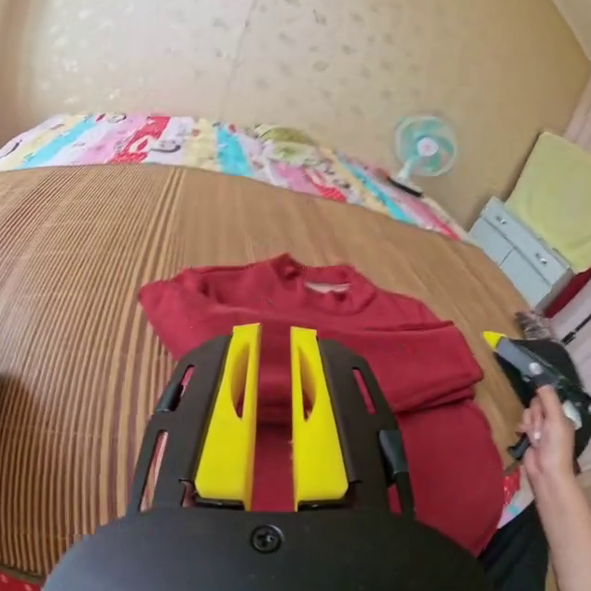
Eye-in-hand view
Distance of pixel column 227, row 180 from the lens? 0.796 m
Quick one: depth of pixel column 338, row 103? 1.496 m
Along the viewing direction, how far away is pixel column 299, row 200? 0.859 m
